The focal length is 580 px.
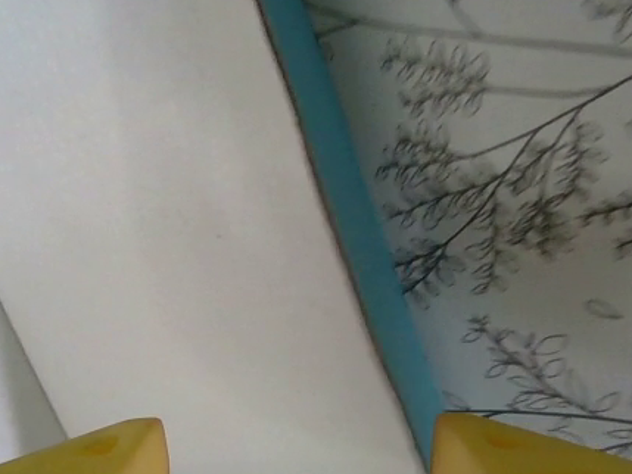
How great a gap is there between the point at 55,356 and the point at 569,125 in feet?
0.517

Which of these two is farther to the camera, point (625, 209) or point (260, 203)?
point (260, 203)

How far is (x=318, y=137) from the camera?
0.365 ft

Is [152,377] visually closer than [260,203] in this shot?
No

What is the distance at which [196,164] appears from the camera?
126 mm

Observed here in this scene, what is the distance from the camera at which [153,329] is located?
0.152 meters

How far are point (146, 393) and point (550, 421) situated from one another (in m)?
0.106

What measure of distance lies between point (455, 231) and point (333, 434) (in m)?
0.061

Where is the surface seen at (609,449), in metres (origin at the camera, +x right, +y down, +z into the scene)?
(0.055, 0.040, 0.111)

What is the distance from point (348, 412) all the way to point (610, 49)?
0.091m

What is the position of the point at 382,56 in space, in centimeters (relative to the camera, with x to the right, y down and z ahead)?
(1.2, -3.2, 10.2)

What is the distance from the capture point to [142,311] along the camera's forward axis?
151 mm

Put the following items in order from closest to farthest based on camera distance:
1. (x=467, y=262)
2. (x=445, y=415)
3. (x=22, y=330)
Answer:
(x=445, y=415), (x=467, y=262), (x=22, y=330)

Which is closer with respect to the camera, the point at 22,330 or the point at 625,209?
the point at 625,209

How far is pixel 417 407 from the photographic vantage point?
0.125 metres

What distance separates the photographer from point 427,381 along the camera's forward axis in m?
0.122

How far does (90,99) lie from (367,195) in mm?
70

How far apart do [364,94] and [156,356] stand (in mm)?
93

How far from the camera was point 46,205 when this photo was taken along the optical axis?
152 millimetres

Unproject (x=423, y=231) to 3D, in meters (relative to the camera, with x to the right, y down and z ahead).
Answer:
(0.020, -0.001, 0.111)

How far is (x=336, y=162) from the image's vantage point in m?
0.112

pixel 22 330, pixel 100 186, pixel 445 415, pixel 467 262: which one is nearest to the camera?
pixel 445 415

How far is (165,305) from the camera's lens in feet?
0.480
